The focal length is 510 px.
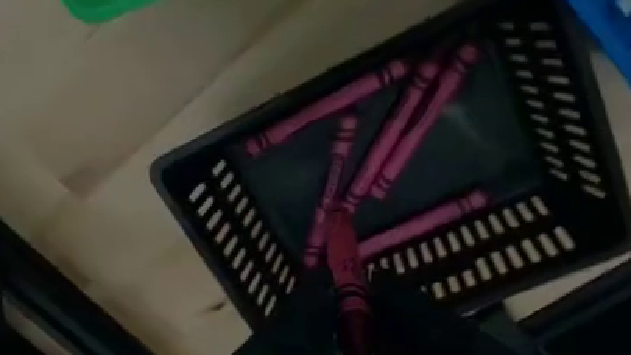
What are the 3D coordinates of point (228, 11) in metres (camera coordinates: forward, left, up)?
(0.219, 0.037, 0.071)

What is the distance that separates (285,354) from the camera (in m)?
0.07

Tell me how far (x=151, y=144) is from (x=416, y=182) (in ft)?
0.42

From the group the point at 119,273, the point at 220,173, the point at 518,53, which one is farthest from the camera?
the point at 119,273

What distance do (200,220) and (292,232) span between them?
6.3 centimetres

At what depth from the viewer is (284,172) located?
0.24 meters

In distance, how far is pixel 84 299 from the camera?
273mm

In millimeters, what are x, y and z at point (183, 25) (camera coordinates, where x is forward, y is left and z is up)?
(222, 58, 66)

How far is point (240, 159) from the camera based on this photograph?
0.782ft

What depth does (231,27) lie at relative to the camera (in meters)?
0.22

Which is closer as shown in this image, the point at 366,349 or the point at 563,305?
the point at 366,349

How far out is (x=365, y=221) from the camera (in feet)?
0.82

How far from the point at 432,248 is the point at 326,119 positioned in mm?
79

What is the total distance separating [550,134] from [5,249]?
0.26 m

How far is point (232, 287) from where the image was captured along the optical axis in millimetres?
208

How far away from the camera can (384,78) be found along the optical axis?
0.22 m

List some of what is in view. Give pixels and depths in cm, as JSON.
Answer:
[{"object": "black tray", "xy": [539, 217], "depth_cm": 22.3}, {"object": "maroon crayon", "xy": [348, 290], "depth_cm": 10.0}]

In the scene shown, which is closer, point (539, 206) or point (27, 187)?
point (539, 206)
